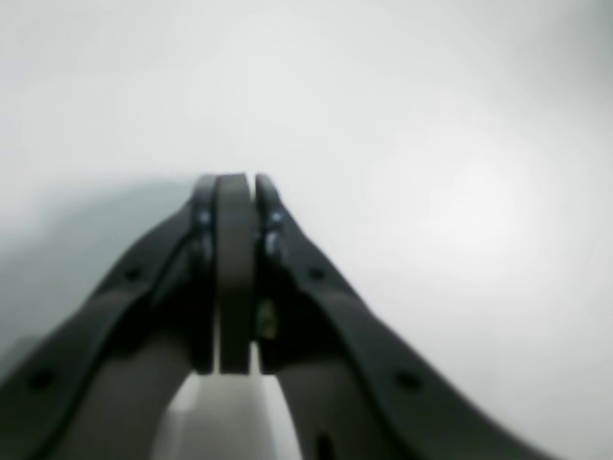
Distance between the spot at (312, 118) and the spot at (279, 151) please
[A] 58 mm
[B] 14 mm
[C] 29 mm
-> B
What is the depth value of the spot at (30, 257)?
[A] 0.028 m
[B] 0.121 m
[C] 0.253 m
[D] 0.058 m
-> B
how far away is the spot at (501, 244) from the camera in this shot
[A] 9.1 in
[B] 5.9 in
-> B
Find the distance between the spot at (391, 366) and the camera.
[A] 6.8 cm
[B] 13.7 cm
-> A
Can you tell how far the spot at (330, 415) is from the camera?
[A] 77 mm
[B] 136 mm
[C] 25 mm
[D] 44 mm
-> A
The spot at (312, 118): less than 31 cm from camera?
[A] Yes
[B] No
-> A
